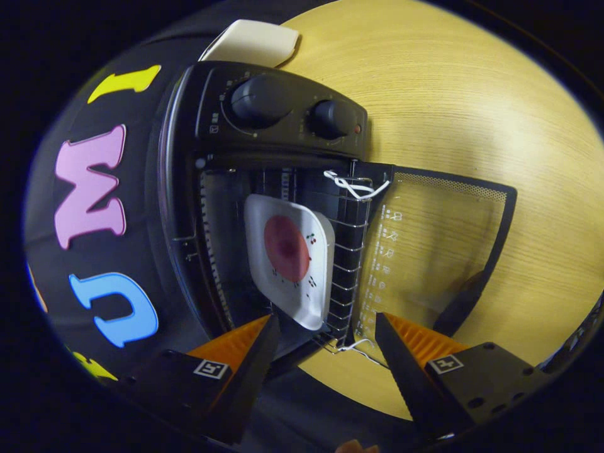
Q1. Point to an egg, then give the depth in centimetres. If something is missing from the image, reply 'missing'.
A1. missing

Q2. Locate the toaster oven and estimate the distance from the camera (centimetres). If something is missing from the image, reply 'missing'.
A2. (272, 113), 10.5 cm

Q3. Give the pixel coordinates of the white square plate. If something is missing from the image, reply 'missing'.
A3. (287, 261)

